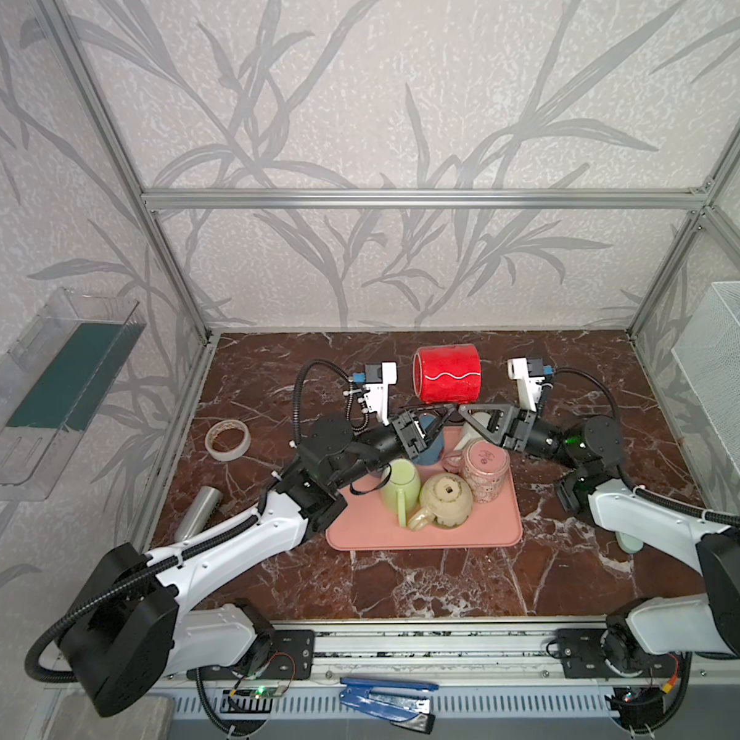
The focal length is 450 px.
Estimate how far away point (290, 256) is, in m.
1.102
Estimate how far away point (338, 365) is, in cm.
65.5
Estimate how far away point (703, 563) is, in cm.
46.0
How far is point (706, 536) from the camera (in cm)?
46.8
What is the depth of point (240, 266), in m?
1.124
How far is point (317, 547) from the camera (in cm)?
87.2
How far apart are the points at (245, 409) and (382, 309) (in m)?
0.437
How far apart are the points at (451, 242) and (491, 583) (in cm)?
74.1
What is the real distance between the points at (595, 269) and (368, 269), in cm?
57.3
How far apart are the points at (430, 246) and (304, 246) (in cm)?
30.2
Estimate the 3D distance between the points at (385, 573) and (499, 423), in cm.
38.4
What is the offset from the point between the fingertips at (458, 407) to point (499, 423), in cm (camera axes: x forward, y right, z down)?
-1.7, 6.0, 2.3
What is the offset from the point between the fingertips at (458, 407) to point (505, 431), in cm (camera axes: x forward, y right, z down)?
-2.7, 6.6, 3.3
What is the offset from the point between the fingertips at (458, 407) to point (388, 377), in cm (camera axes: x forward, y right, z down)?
-4.4, -10.7, -4.7
